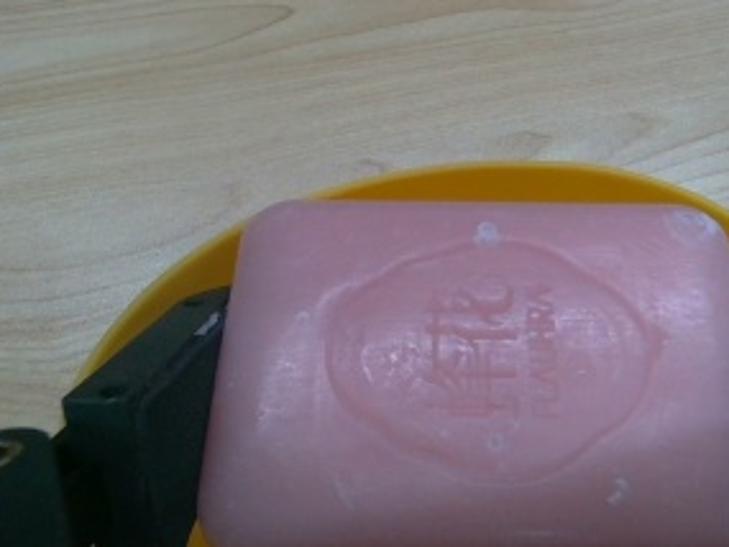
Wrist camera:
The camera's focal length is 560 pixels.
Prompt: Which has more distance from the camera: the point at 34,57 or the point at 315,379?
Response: Out of the point at 315,379 and the point at 34,57, the one further from the camera is the point at 34,57.

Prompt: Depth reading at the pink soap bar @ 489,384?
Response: Measured from the camera, the pink soap bar @ 489,384 is 7 centimetres away.

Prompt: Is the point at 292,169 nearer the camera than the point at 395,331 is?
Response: No

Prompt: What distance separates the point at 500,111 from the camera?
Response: The depth of the point at 500,111 is 17 centimetres.

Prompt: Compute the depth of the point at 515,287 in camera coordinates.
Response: The z-distance from the camera to the point at 515,287 is 8 centimetres.

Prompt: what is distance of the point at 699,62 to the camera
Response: The estimated depth of the point at 699,62 from the camera is 18 centimetres.

